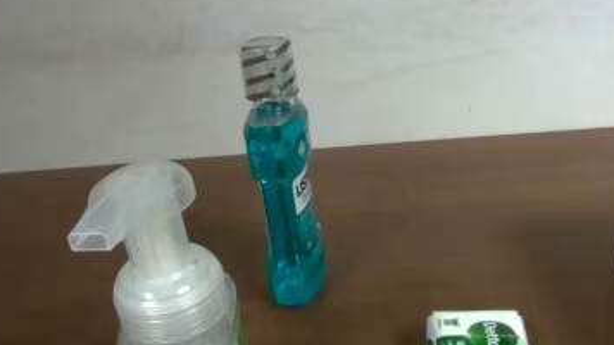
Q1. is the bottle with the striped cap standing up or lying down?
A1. it's standing upright.

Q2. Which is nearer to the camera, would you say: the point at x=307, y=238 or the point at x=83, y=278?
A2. point at x=307, y=238

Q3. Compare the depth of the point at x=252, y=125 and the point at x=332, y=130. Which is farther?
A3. point at x=332, y=130

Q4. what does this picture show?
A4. a bottle of blue-green liquid, a clear pump bottle and a small white and green box sit on a dark brown surface against a pale wall.

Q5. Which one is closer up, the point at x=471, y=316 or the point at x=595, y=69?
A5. point at x=471, y=316

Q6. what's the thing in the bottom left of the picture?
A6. it's a bottle with a clear plastic pump top.

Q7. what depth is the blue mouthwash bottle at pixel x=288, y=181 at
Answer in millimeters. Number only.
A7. 347

